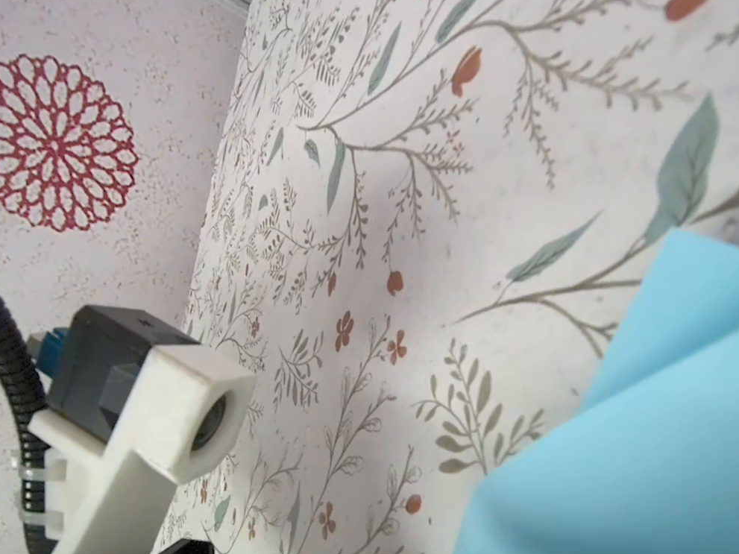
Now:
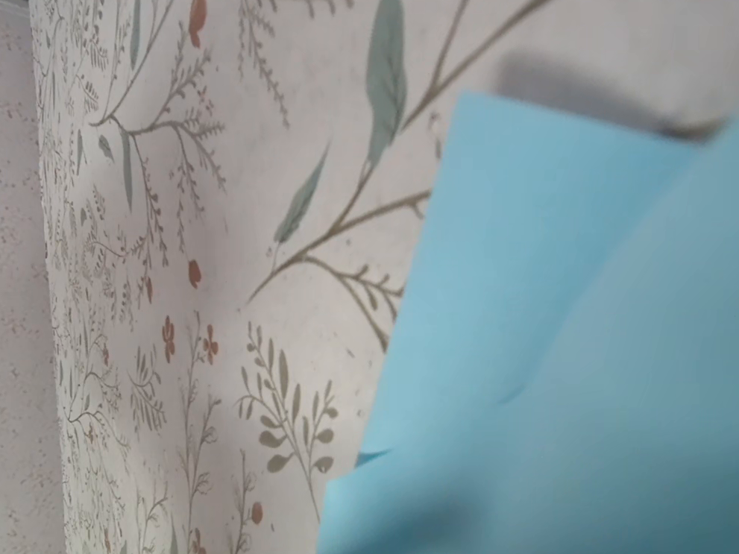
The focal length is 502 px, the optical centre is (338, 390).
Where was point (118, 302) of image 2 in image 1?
[286, 285]
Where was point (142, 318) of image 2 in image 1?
[314, 305]
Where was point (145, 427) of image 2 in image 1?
[288, 401]
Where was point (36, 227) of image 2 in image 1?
[196, 197]
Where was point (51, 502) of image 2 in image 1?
hidden
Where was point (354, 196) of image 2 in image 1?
[617, 263]
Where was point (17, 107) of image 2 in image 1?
[210, 91]
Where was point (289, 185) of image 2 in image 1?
[539, 236]
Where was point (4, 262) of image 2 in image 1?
[162, 220]
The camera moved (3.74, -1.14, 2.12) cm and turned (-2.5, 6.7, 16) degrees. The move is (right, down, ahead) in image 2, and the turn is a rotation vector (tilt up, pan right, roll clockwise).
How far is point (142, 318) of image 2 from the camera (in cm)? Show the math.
Same point in image 1: (314, 305)
Lens distortion: small
Without the rotation = (314, 305) rotated by (2.5, -6.7, -16) degrees = (229, 300)
Shift in x = 229 - 142 = 87 px
Pixels from centre = 229 - 338 = -109 px
Depth = (focal length · move right - pixels from centre · move ahead) / shift = (502 · 3.74 - (-109) · 2.12) / 87 = (1877.48 - (-231.08)) / 87 = 2108.56 / 87 = 24.2 cm
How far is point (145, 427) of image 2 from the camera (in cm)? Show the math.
Same point in image 1: (288, 401)
Lens distortion: small
Without the rotation = (288, 401) rotated by (2.5, -6.7, -16) degrees = (231, 401)
Shift in x = 231 - 145 = 86 px
Pixels from centre = 231 - 338 = -107 px
Depth = (focal length · move right - pixels from centre · move ahead) / shift = (502 · 3.74 - (-107) · 2.12) / 86 = (1877.48 - (-226.84)) / 86 = 2104.32 / 86 = 24.5 cm
